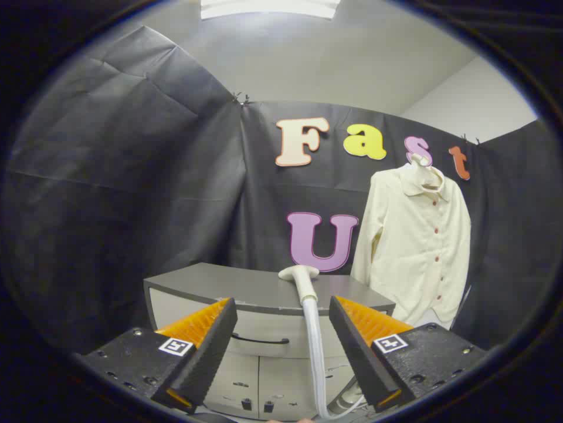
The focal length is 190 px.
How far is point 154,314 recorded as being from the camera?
11.65 inches

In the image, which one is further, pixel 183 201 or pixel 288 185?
pixel 288 185

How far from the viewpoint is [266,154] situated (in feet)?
2.976

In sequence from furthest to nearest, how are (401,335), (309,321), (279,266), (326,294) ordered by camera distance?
(279,266) → (326,294) → (309,321) → (401,335)

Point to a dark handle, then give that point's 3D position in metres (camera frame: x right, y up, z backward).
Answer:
[259,339], at (-0.045, -0.283, -0.292)

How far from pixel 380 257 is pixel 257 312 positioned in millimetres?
352

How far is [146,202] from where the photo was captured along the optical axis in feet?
1.506

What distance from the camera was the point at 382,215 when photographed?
47.7cm

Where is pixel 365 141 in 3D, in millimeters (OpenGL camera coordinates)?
(440, 430, -895)

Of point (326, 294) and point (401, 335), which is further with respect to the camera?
point (326, 294)

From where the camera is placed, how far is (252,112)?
964 mm

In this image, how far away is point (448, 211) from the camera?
0.468 meters

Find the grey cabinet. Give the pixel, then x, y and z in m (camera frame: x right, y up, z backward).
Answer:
[236, 288], at (-0.102, -0.192, -0.384)

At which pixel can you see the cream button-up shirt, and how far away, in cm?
(417, 247), 44.7 cm

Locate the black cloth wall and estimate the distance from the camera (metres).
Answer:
[130,176], 0.389 metres

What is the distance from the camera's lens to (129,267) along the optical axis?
15.13 inches

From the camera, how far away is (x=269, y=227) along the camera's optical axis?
2.864 feet

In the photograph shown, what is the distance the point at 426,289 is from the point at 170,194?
0.867 meters

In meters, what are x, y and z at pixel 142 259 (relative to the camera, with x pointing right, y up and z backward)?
(-0.404, -0.154, -0.434)

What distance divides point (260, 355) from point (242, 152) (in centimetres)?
90.2

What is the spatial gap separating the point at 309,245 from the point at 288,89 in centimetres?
228.7
